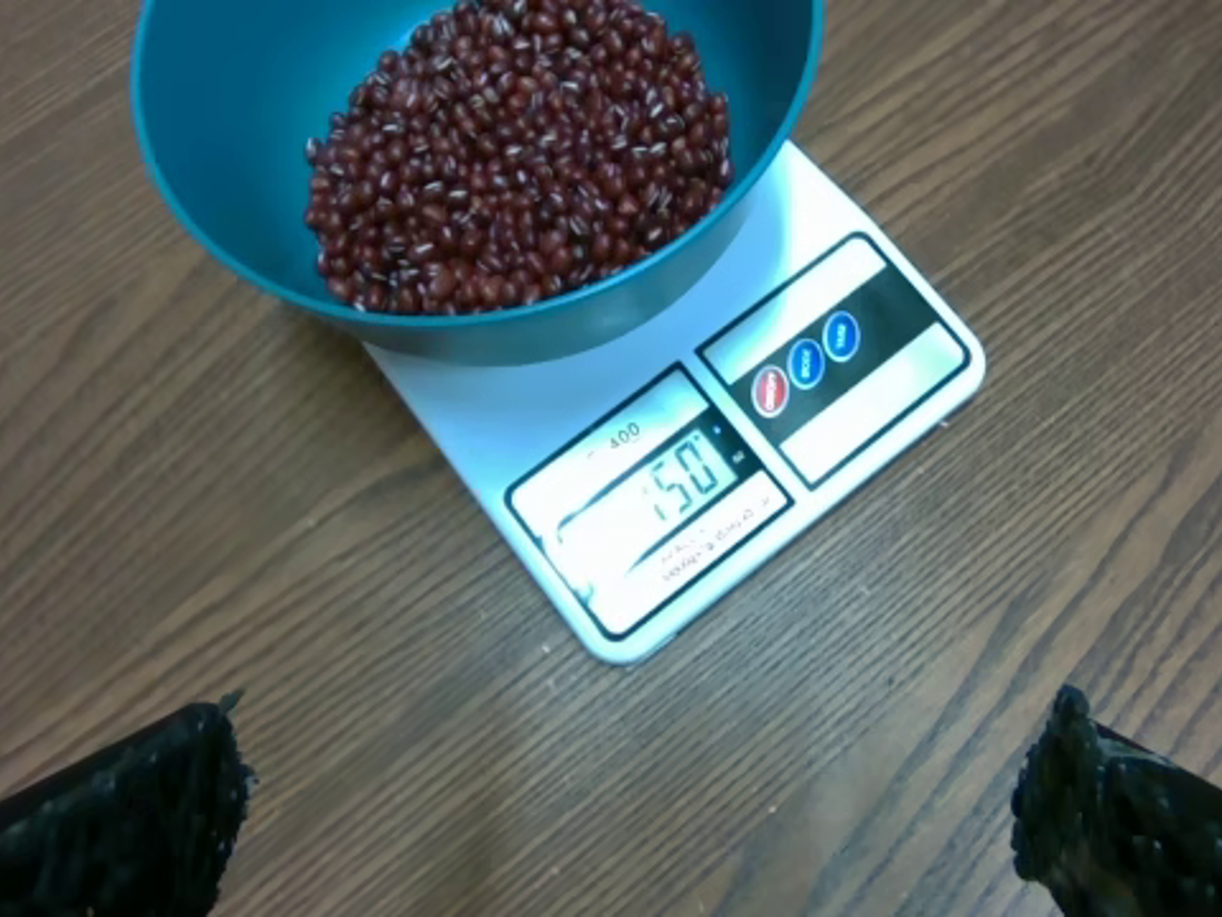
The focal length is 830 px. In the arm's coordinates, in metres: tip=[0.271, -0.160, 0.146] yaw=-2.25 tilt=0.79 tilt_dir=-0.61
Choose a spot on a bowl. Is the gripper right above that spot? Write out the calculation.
Bowl: at (250, 67)
Going straight down, the gripper lands at: (677, 749)
Offset right in the picture ≈ -0.119 m
Offset up in the picture ≈ 0.180 m
Picture right, in the arm's axes = (cos(yaw), sin(yaw)) = (cos(-2.25), sin(-2.25)) = (-0.628, -0.778)
Picture up, in the arm's axes = (-sin(yaw), cos(yaw)) = (0.778, -0.628)
Move = offset right × picture right + offset up × picture up = -0.119 × (-0.628, -0.778) + 0.180 × (0.778, -0.628) = (0.215, -0.020) m
Goal = tip + move = (0.271, -0.160) + (0.215, -0.020) = (0.486, -0.180) m
Distance to move = √(0.215² + (-0.020)²) = 0.216 m
Lined up (within 0.02 m)? 0.216 ≥ 0.02, so no
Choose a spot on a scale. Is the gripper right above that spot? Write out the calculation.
Scale: at (653, 454)
Going straight down, the gripper lands at: (677, 749)
Offset right in the picture ≈ -0.007 m
Offset up in the picture ≈ 0.083 m
Picture right, in the arm's axes = (cos(yaw), sin(yaw)) = (cos(-2.25), sin(-2.25)) = (-0.628, -0.778)
Picture up, in the arm's axes = (-sin(yaw), cos(yaw)) = (0.778, -0.628)
Move = offset right × picture right + offset up × picture up = -0.007 × (-0.628, -0.778) + 0.083 × (0.778, -0.628) = (0.069, -0.047) m
Goal = tip + move = (0.271, -0.160) + (0.069, -0.047) = (0.340, -0.207) m
Distance to move = √(0.069² + (-0.047)²) = 0.083 m
Lined up (within 0.02 m)? 0.083 ≥ 0.02, so no
